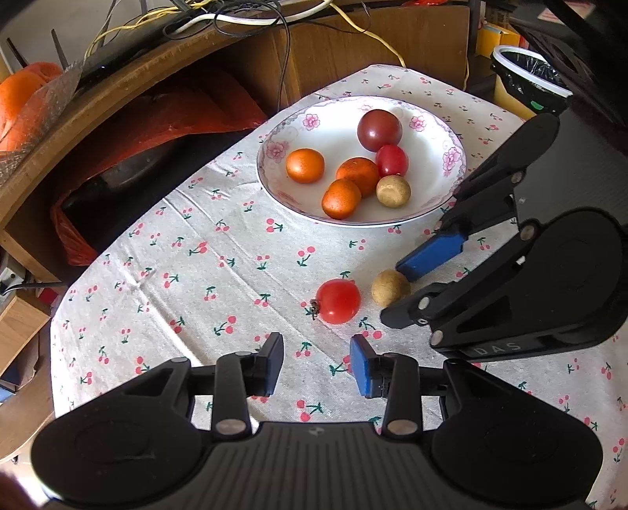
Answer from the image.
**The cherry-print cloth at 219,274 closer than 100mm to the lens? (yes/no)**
no

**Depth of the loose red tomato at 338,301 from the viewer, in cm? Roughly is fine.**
17cm

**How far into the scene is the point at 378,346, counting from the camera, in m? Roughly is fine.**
0.17m

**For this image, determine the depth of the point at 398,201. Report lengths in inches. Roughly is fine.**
8in

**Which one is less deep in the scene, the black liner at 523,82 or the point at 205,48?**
the point at 205,48

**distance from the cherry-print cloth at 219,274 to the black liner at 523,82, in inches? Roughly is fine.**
24in

